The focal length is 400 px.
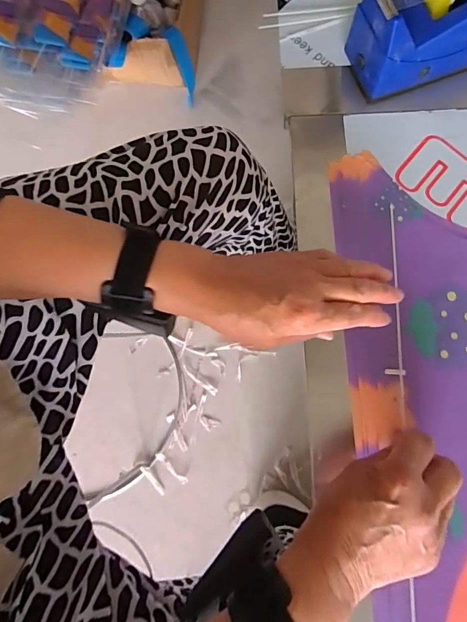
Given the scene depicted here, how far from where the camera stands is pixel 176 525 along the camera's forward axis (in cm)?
80.0

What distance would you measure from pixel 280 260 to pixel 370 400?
0.154m

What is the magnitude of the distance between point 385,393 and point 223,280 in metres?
0.180

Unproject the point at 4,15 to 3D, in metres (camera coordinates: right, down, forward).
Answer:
(-0.341, -0.448, 0.587)

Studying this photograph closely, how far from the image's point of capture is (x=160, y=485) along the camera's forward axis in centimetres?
84.3

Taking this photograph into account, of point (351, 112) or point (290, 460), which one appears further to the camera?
point (290, 460)

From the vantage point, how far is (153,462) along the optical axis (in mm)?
835

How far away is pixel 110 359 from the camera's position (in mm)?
864

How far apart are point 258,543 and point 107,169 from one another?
12.51 inches

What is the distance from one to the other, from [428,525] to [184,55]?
86.3 cm

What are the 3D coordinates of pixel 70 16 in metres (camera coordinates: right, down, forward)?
(-0.257, -0.470, 0.603)

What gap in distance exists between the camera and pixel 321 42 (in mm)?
380

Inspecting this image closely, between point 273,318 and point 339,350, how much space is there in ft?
1.341

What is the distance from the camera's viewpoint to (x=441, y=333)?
0.351 metres

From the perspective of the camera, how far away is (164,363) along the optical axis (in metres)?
0.851

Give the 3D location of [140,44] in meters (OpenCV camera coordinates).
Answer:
(-0.176, -0.511, 0.716)

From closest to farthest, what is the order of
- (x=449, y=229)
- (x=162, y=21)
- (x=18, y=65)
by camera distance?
(x=449, y=229), (x=18, y=65), (x=162, y=21)

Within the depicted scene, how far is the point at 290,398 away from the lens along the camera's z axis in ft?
2.643

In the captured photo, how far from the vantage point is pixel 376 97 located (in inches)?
14.28

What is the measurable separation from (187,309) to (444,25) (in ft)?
1.096

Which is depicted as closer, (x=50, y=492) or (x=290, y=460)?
(x=50, y=492)

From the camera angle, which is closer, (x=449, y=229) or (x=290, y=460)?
(x=449, y=229)

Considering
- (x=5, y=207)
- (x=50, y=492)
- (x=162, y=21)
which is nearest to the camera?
(x=5, y=207)
